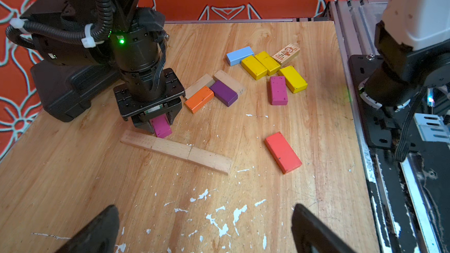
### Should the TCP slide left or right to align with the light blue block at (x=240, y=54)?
Right.

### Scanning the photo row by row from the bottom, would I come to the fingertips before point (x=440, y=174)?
Yes.

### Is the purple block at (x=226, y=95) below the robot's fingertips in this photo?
No.

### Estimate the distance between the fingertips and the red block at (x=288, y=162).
Approx. 230 millimetres.

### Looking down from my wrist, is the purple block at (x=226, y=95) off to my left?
No.

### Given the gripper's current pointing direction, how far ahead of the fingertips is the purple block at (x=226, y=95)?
Approx. 282 millimetres.

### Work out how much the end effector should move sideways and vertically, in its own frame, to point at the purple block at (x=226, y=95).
Right 46 millimetres; down 45 millimetres.

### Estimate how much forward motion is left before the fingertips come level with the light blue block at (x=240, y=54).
Approx. 375 millimetres.

